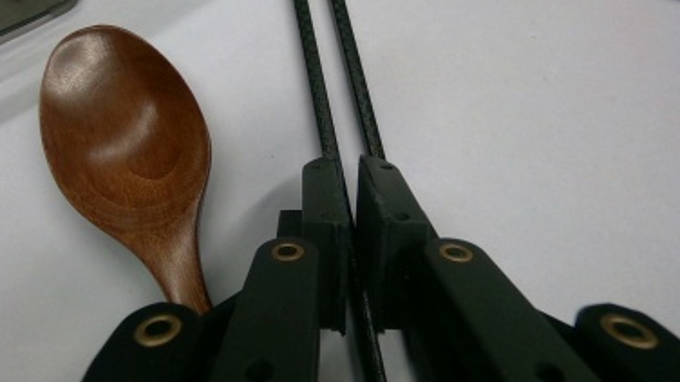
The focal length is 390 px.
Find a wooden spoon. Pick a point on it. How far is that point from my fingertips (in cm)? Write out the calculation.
Where the fingertips would meet: pixel (346, 190), depth ≈ 11.4 cm
Wooden spoon: pixel (123, 142), depth ≈ 10.8 cm
Forward = object depth − fingertip depth = 10.8 − 11.4 = -0.6 cm
Right of the fingertips ≈ -6.2 cm
Down from the fingertips ≈ -1.4 cm
Distance = √(forward² + right² + down²) = √((-0.6)² + (-6.2)² + (-1.4)²) = 6.4 cm
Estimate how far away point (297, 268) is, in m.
0.065
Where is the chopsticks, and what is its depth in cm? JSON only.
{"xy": [349, 57], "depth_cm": 14.3}
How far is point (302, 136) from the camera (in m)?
0.128
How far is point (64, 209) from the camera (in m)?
0.111
